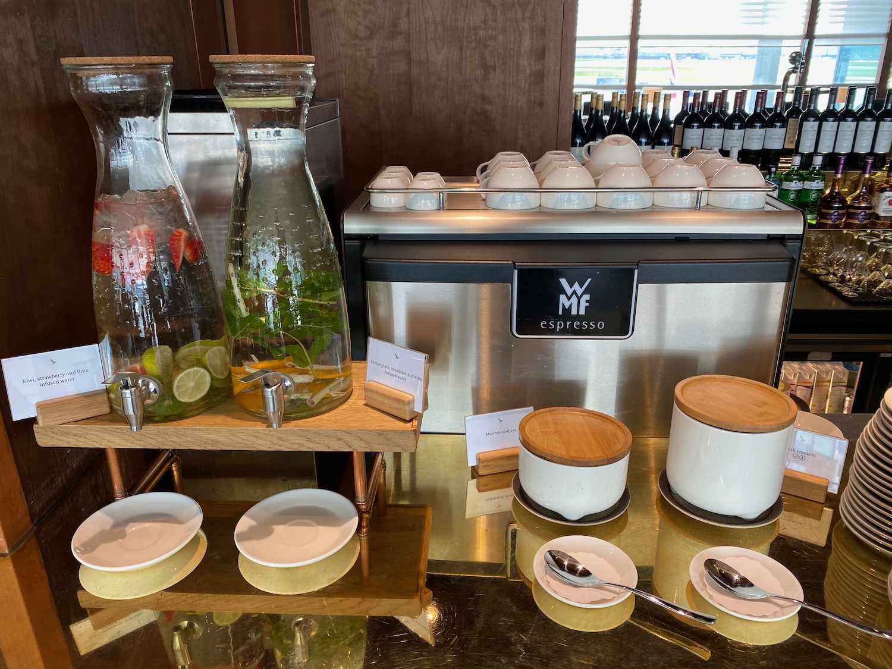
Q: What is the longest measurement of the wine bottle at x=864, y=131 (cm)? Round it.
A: 25 cm.
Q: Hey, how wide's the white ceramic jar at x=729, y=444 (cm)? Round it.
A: 14 cm.
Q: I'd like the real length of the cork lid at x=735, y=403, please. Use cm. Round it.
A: 15 cm.
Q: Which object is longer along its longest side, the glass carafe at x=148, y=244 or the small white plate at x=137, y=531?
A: The glass carafe.
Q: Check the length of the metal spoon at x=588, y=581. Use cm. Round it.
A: 19 cm.
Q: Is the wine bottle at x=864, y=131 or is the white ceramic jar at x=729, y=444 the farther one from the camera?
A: The wine bottle.
